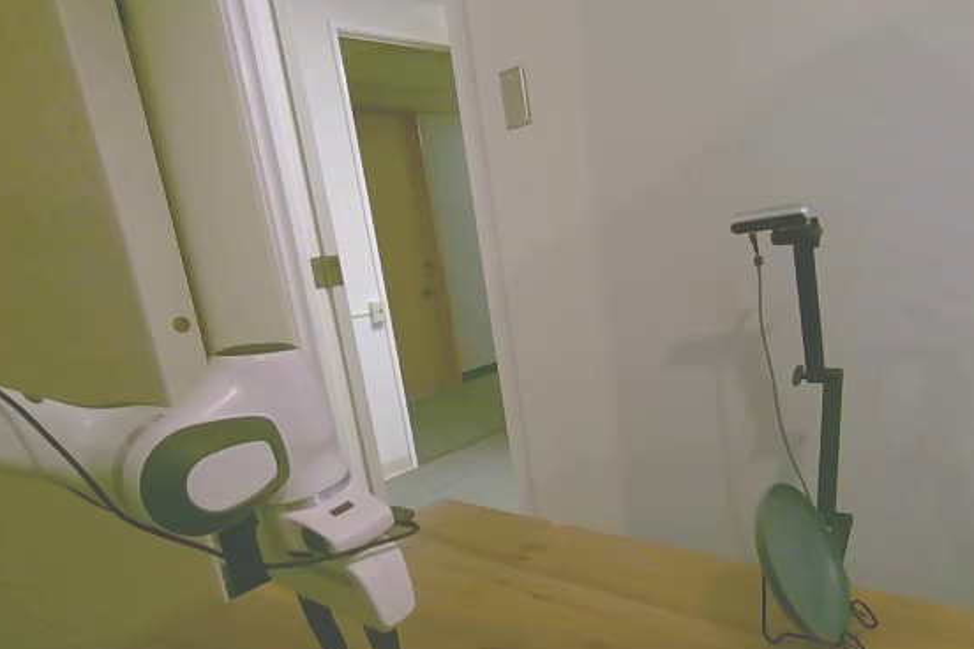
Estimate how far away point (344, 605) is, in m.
0.639
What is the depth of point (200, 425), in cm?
52.5
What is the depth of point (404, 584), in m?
0.615
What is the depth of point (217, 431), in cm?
52.7
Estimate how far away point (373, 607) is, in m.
0.598
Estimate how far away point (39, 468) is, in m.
0.539
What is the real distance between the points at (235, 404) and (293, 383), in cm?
5.0
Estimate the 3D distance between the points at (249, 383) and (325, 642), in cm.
30.4
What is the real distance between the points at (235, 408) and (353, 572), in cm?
16.5
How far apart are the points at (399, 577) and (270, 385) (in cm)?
19.7
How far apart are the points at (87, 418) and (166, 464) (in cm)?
12.3
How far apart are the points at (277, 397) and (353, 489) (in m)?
0.113
